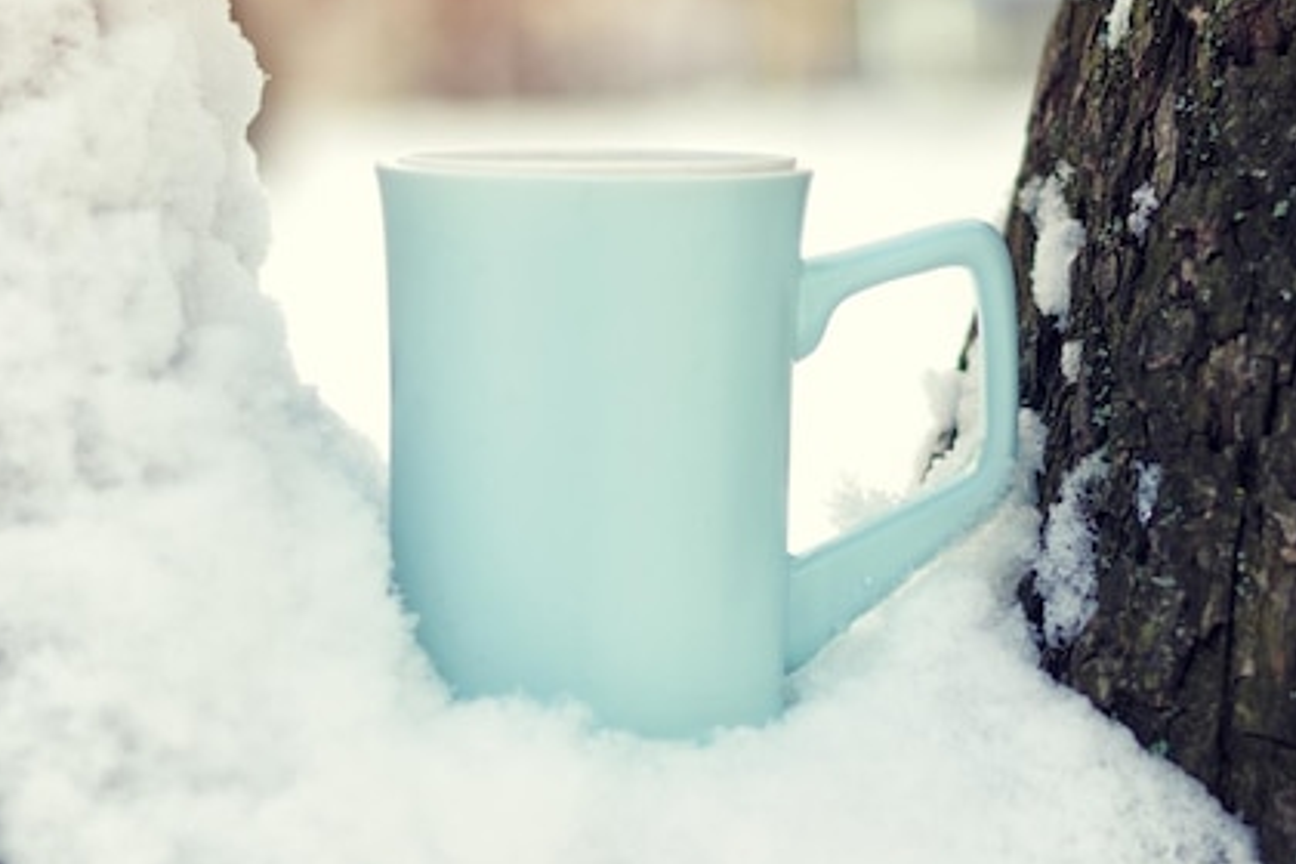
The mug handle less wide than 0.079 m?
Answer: Yes
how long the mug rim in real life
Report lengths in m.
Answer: 0.081 m
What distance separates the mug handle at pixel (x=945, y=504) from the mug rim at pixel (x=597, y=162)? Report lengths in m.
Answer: 0.097 m
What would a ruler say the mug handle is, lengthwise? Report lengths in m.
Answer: 0.093 m
